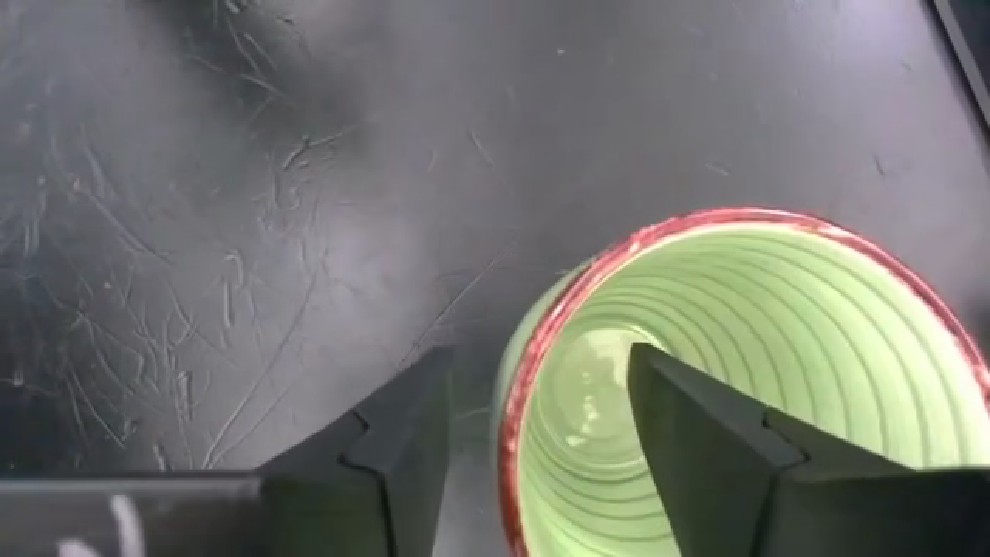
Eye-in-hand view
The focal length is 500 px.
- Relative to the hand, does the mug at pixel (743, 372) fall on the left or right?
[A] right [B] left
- A
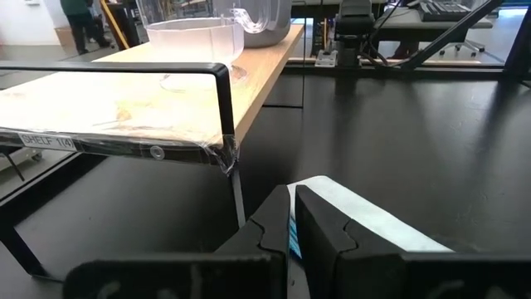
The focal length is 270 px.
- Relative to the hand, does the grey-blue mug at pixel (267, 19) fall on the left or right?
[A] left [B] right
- A
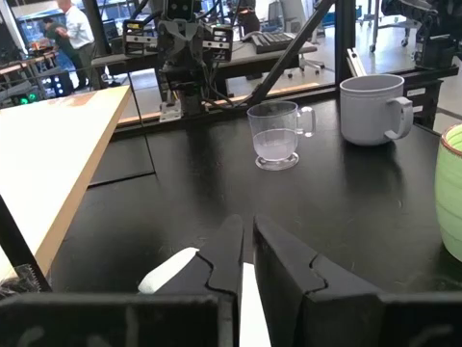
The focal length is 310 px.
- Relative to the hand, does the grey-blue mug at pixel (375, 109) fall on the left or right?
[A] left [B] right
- B
